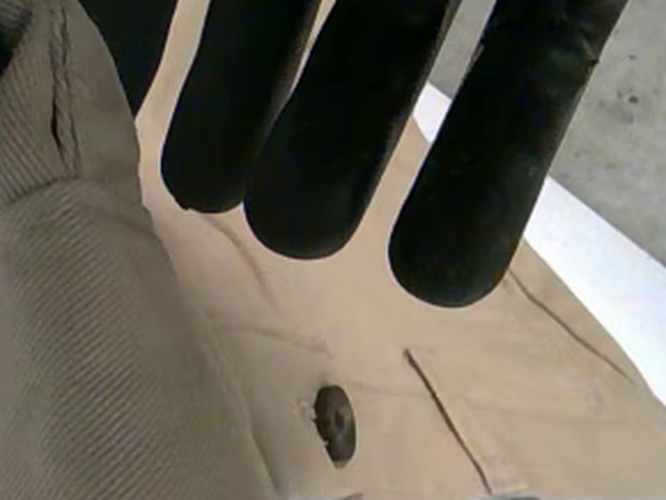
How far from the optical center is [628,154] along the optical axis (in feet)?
2.303

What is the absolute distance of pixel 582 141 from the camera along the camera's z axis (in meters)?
0.711

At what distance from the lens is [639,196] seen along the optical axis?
70.6 centimetres

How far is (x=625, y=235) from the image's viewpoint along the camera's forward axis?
714mm

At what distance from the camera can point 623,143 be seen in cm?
70.1

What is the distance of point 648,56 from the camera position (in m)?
0.682

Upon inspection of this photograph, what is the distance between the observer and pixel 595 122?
0.704 metres

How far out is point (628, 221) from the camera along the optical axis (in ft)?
2.335

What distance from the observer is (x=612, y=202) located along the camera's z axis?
2.338 ft
